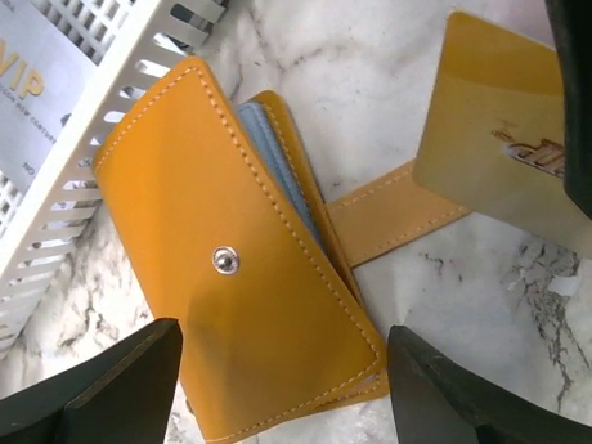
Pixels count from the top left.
1. Would the test x < width / 2 evaluate to true for the silvery-white card near (13, 75)?
yes
2. Suppose you stand behind the camera facing the same way. Which shoulder, right or left, is the white basket near (5, 241) farther from?
right
